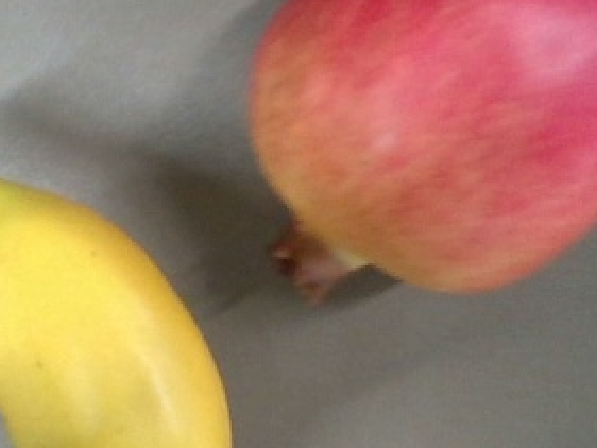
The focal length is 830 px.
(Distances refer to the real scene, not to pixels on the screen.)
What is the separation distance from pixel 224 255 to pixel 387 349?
1.90 inches

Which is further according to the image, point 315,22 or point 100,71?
point 100,71

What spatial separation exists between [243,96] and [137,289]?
78mm

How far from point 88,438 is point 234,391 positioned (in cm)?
8.5

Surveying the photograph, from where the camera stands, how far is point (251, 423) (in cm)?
21.6

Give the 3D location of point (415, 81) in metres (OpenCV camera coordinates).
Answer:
(0.018, -0.023, 0.134)

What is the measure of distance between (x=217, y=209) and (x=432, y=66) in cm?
8.6

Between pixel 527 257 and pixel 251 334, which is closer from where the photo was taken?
pixel 527 257

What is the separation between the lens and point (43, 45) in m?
0.20

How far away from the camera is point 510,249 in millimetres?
145

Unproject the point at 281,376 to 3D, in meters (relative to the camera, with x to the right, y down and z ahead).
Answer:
(-0.005, 0.040, 0.214)

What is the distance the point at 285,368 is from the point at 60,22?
10.4 cm

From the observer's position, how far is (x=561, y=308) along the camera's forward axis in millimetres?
216

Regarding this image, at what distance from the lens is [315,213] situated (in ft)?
0.51

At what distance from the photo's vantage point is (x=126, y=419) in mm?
132

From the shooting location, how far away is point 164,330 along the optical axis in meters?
0.14

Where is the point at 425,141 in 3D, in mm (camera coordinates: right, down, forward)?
(20, -13, 136)

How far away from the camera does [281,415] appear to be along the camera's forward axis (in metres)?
0.22

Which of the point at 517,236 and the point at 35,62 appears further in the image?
the point at 35,62

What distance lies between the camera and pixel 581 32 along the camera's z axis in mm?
135
